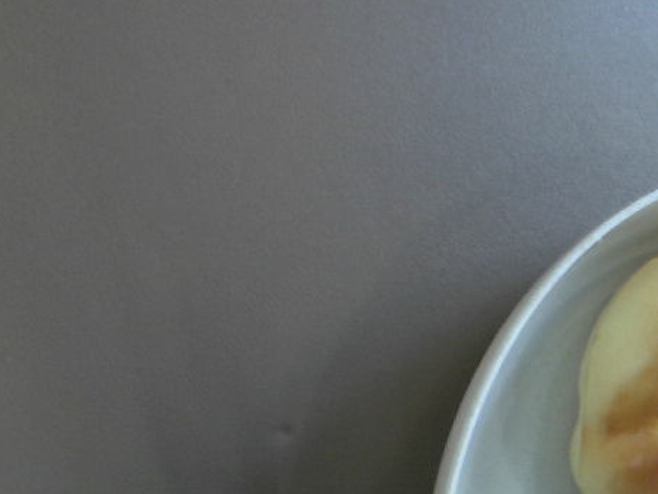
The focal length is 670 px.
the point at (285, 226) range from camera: 161 millimeters
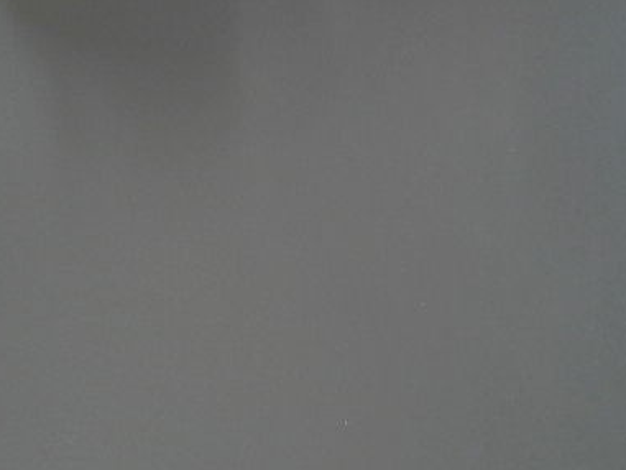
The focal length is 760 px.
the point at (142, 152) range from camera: 360 millimeters
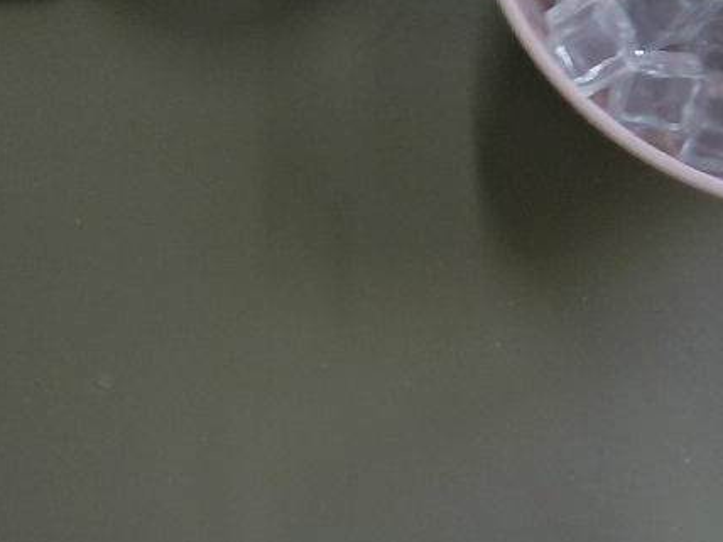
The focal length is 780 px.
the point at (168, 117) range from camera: 330 millimeters
